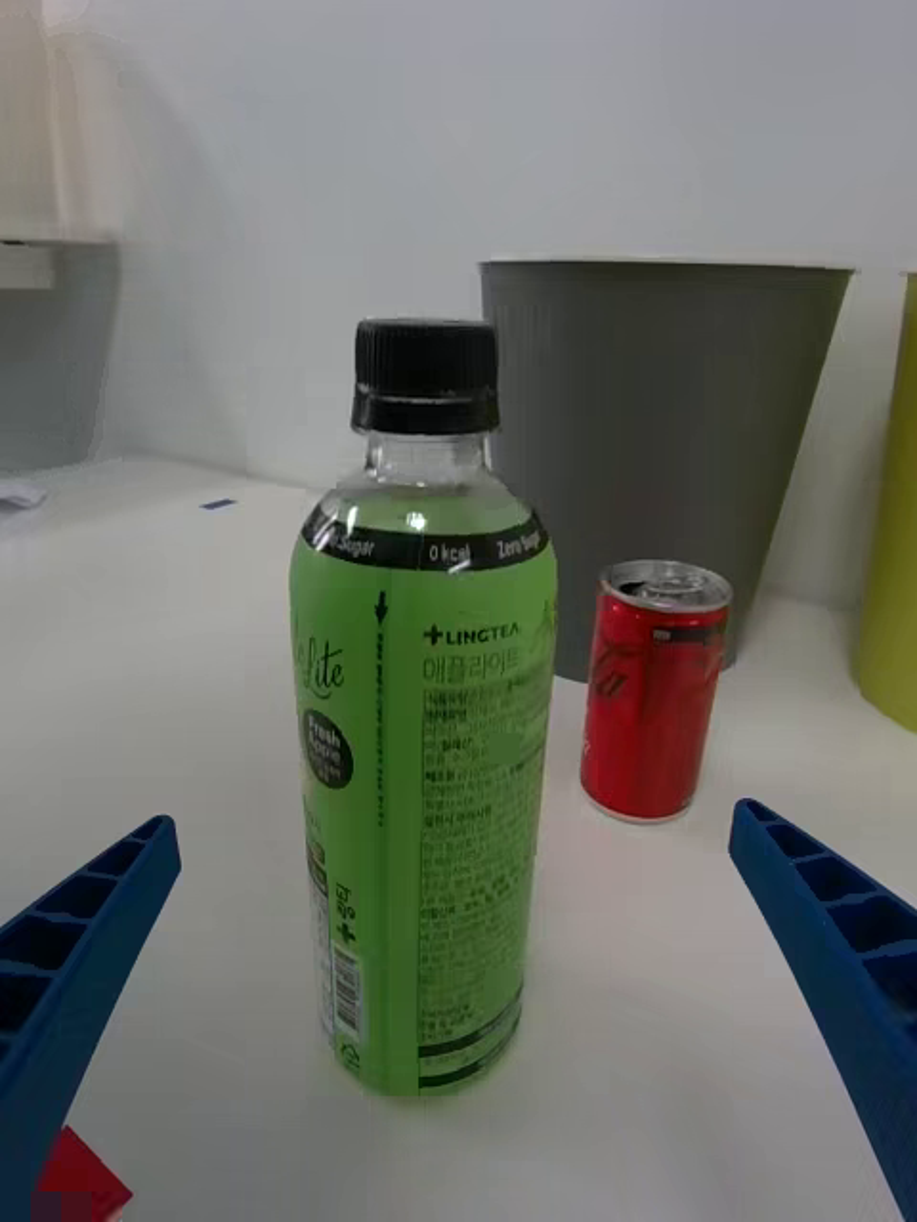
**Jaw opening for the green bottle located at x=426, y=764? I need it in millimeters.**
Roughly 59 mm.

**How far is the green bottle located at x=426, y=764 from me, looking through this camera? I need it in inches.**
About 6.4 in from the camera.

